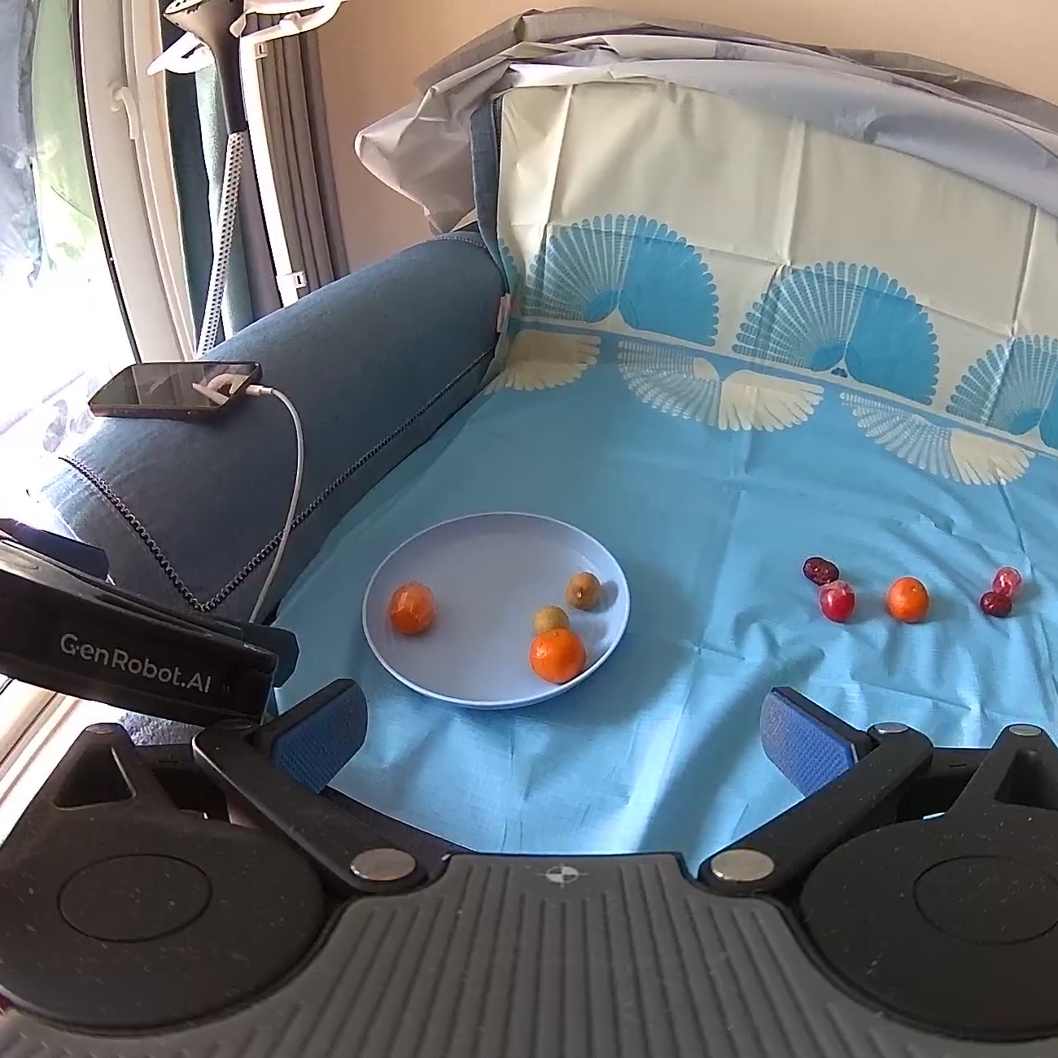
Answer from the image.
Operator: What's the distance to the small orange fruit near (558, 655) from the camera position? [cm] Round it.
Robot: 41 cm
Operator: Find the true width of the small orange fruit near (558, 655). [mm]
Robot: 38 mm
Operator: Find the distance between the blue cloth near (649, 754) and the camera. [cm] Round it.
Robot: 37 cm
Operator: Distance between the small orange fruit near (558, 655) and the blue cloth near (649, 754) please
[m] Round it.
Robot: 0.09 m
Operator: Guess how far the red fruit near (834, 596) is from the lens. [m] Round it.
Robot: 0.46 m
